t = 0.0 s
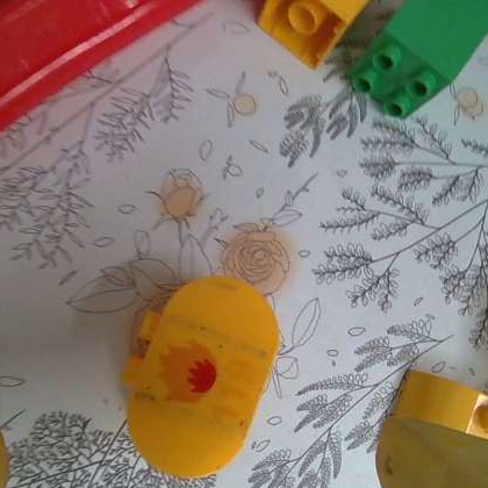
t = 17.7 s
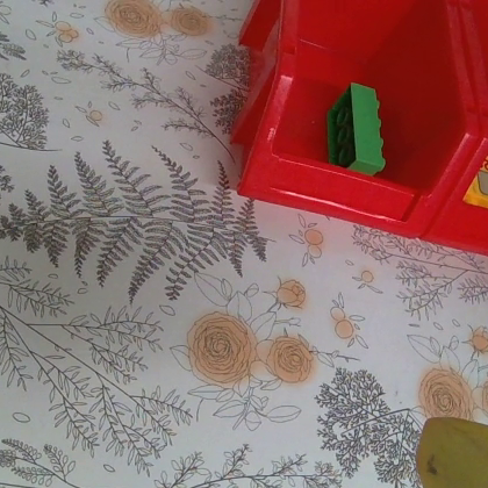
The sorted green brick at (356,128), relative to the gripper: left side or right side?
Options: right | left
right
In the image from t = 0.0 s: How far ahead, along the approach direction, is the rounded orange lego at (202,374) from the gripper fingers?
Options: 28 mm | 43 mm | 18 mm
43 mm
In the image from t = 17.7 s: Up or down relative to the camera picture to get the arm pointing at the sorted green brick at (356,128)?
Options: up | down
up
